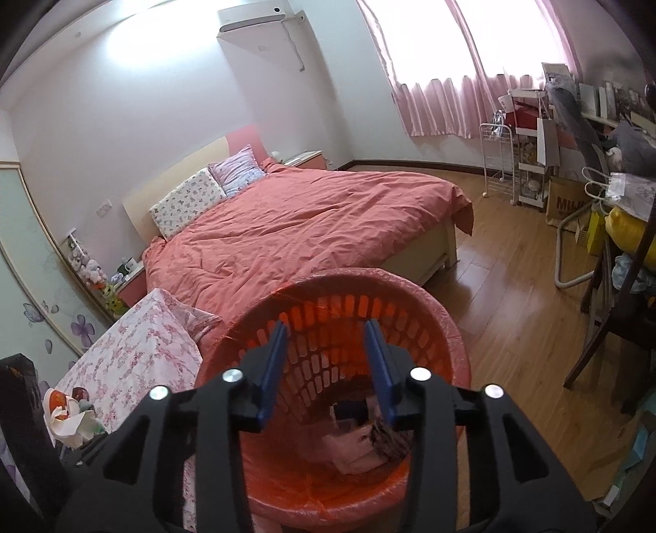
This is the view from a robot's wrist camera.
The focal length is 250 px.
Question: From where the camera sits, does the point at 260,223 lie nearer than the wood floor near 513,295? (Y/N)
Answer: N

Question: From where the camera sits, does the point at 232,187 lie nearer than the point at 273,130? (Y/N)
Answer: Y

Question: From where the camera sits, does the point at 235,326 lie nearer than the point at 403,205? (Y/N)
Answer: Y

